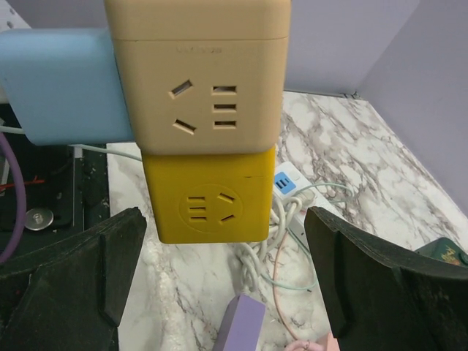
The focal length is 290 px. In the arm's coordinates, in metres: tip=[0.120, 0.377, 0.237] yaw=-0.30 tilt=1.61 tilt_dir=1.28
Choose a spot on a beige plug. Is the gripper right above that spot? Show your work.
Beige plug: at (202, 62)
Going straight down, the gripper lands at: (224, 215)
Error right in the image ~ -0.031 m
Error up in the image ~ 0.000 m
Image right, in the arm's axes = (cos(yaw), sin(yaw)) = (cos(-0.30), sin(-0.30)) = (0.955, -0.296)
Image up, in the arm's axes = (-sin(yaw), cos(yaw)) = (0.296, 0.955)
Move = error right * image right + error up * image up = -0.031 * (0.955, -0.296) + 0.000 * (0.296, 0.955) = (-0.030, 0.009) m
Target = tip + move = (0.120, 0.377) + (-0.030, 0.009) = (0.090, 0.386) m
Length of the move = sqrt((-0.030)**2 + 0.009**2) = 0.031 m
Lined up (within 0.02 m)? 0.031 >= 0.02, so no
